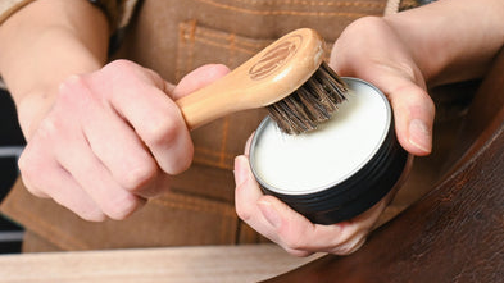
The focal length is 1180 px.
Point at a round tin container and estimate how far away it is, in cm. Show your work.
Pixel: (332, 159)
Endpoints: (262, 187), (394, 133)
Span in pixels = √((394 − 262)² + (187 − 133)²) = 143 px
Real span ≈ 8.1 cm
Distance from the camera = focal length × real span ÷ span in pixels = 1180 × 8.1 ÷ 143 = 66.8 cm
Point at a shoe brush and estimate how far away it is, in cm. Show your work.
Pixel: (275, 86)
Endpoints: (180, 108), (335, 73)
Span in pixels = √((335 − 180)² + (108 − 73)²) = 159 px
Real span ≈ 9.1 cm
Distance from the camera = focal length × real span ÷ span in pixels = 1180 × 9.1 ÷ 159 = 67.5 cm
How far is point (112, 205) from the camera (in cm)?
74.7
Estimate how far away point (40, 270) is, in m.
0.874
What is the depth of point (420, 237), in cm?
66.1
